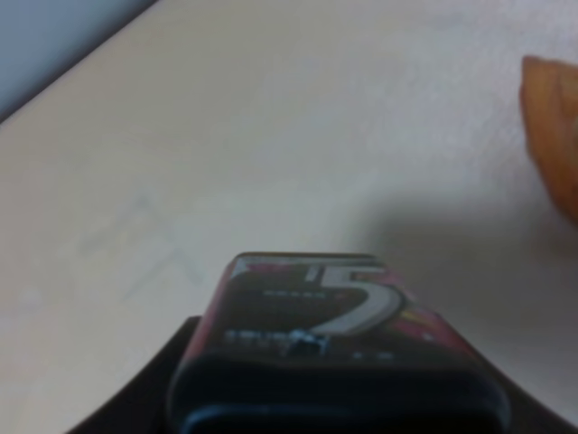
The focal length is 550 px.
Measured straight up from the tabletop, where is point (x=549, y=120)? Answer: It's 0.027 m up.
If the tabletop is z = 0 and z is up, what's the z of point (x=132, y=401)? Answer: It's 0.178 m up.
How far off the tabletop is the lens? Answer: It's 0.260 m up.
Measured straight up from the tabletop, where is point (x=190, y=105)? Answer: It's 0.000 m up.
